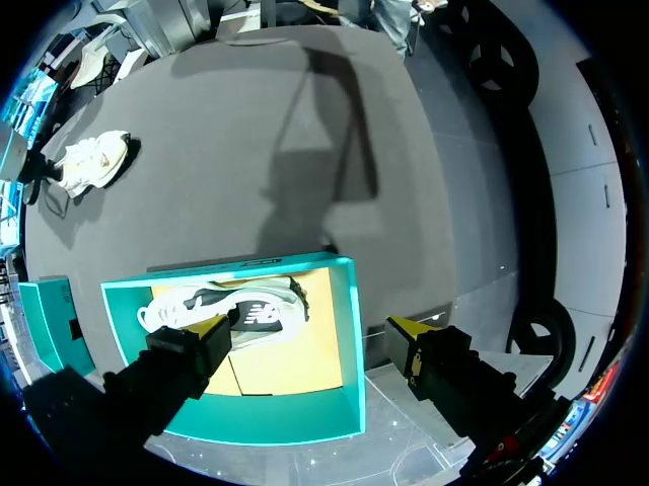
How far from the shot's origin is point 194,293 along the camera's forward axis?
0.290 m

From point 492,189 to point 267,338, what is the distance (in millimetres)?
1927

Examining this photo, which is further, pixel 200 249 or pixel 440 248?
pixel 440 248

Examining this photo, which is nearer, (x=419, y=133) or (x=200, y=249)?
(x=200, y=249)

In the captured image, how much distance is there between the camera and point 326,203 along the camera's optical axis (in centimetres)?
37.3

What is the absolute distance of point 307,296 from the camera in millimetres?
366

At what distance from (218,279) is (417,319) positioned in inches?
15.16

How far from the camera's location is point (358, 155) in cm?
38.0

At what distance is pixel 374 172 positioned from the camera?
384mm

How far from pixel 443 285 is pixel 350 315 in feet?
0.914

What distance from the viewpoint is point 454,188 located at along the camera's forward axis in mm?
1263

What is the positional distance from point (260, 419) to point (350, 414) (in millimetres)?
164

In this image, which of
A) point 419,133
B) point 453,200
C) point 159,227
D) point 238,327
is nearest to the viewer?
point 238,327

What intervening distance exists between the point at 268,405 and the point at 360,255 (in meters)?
0.347

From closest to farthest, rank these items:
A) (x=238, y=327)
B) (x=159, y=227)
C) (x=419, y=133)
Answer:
1. (x=238, y=327)
2. (x=159, y=227)
3. (x=419, y=133)

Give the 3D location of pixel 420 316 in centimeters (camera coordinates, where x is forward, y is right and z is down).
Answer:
(39.7, 21.7, 15.7)

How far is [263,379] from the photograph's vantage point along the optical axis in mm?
352

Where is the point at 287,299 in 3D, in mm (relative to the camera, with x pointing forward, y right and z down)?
(290, -42, 79)

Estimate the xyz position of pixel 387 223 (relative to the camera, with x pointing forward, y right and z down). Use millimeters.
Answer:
(387, 132, -36)

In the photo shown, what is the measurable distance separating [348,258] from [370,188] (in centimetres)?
20.0

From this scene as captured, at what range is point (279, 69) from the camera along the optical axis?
0.359m

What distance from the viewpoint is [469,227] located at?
4.207 ft
